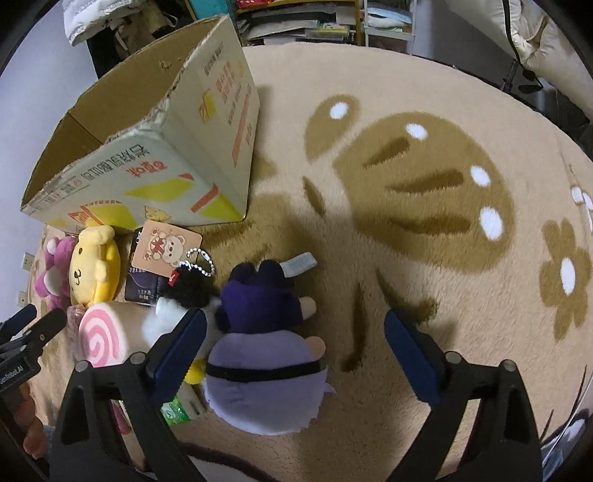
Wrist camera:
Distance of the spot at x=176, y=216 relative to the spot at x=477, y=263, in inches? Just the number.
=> 9
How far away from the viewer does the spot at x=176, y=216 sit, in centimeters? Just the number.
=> 15
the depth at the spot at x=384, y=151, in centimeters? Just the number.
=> 17
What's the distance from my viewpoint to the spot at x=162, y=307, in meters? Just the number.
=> 0.12
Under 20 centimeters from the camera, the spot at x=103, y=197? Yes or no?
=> yes
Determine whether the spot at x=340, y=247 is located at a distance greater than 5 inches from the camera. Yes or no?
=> yes
